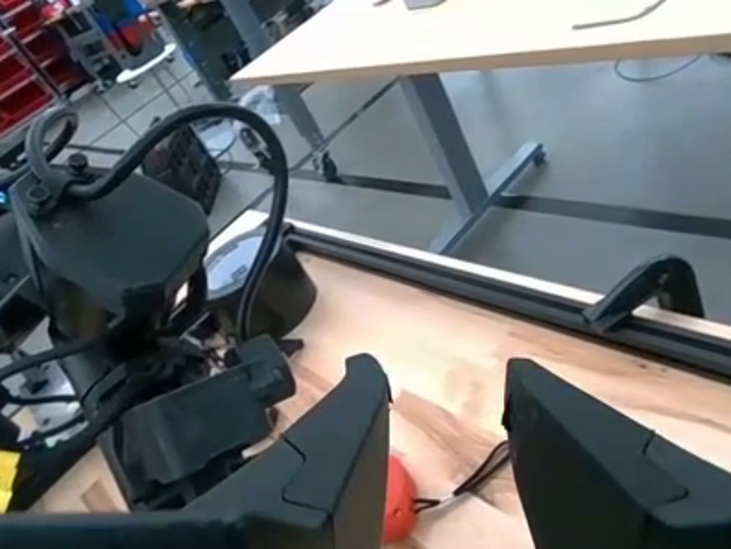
[request] Order the point at (63, 426) and the point at (375, 98) by distance to the camera: which is closest?
[reply] point at (63, 426)
[request] Can you tell how far the point at (469, 243) is from the camera? Report lengths in metres. Round it. Just the number.
[reply] 2.0
[request] How far are the point at (172, 89) and the point at (63, 426) from each other? Report lengths in metres. Round it. Just the number.
[reply] 3.6
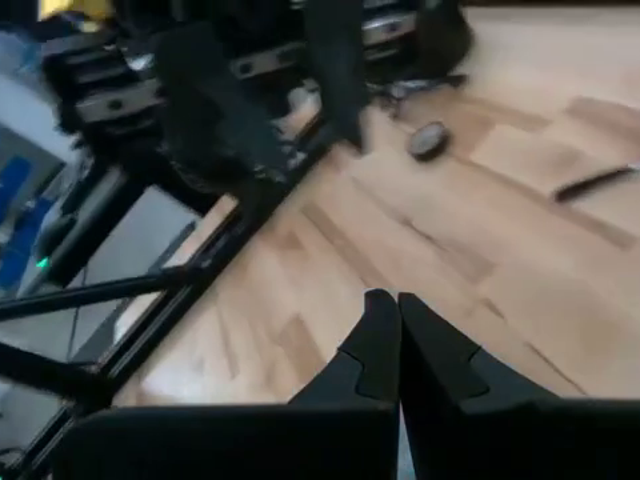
[request] Order the point at (468, 387) and the point at (567, 350) by distance to the camera: which is closest?
[reply] point at (468, 387)
[request] Can you tell how far the point at (92, 390) is from the camera? Report lengths in metres. Round it. Just the number.
[reply] 0.6
[request] How far are the point at (92, 390) and the point at (608, 386) from each other? Report lengths in metres. Round it. Just the number.
[reply] 0.6
